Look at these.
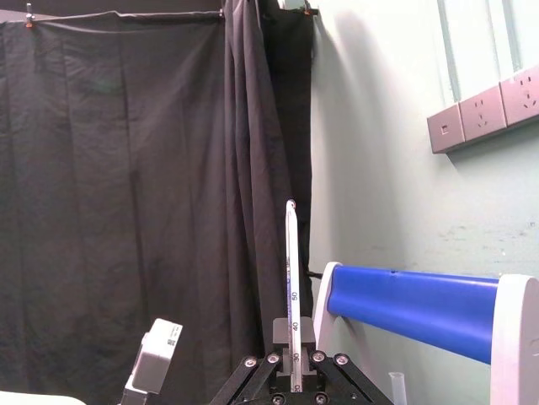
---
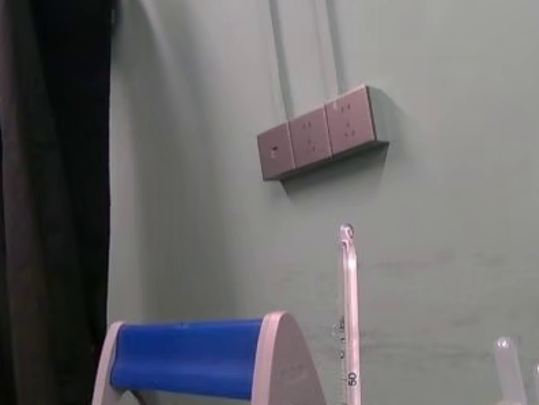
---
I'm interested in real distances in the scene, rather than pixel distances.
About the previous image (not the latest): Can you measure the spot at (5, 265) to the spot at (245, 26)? Taking depth into account, the spot at (5, 265) and the spot at (245, 26) are 106.4 centimeters apart.
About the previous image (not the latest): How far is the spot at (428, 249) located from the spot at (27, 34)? distance from the spot at (428, 249) to the spot at (27, 34) is roughly 147.3 centimeters
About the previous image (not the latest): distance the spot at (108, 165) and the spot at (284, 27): Between the spot at (108, 165) and the spot at (284, 27), the distance is 80.6 centimeters.
